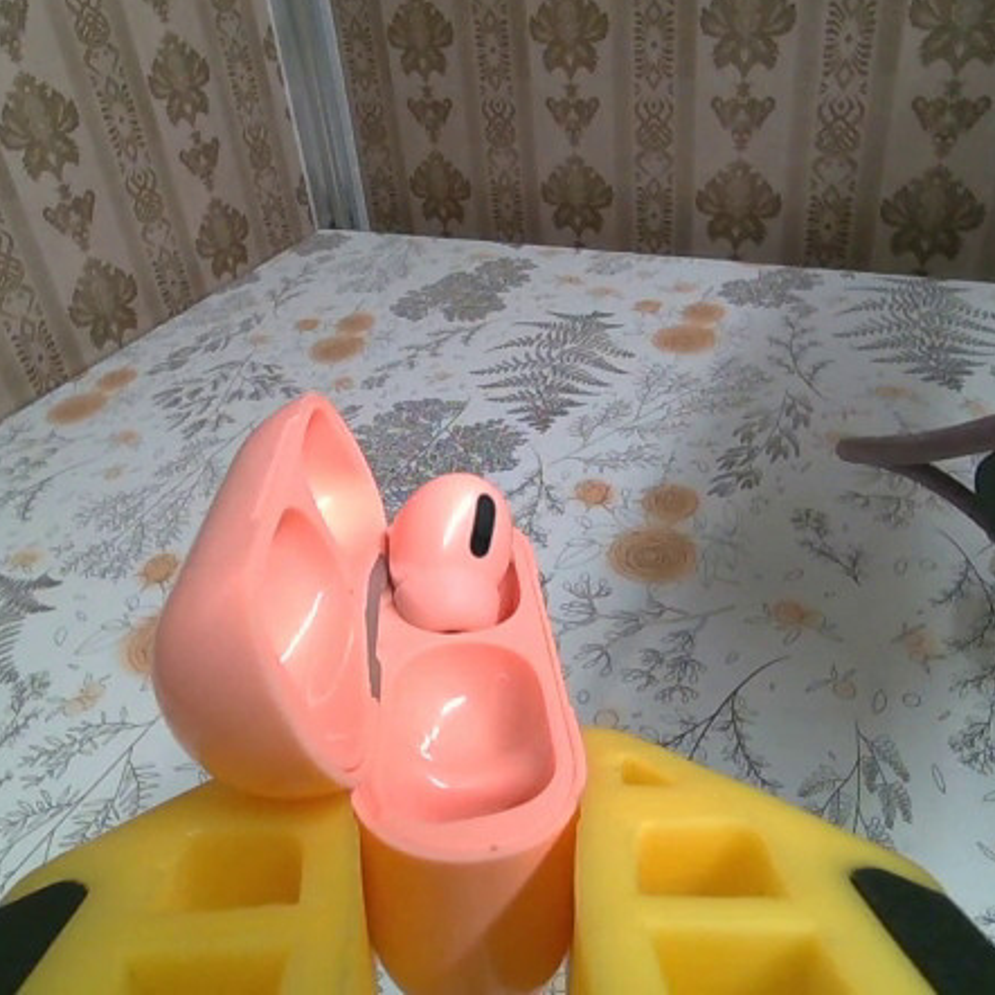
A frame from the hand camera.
Aligning with the open charging case seen at (455, 737). Lateral correction? Vertical correction?
=> About 1 mm left and 9 mm up.
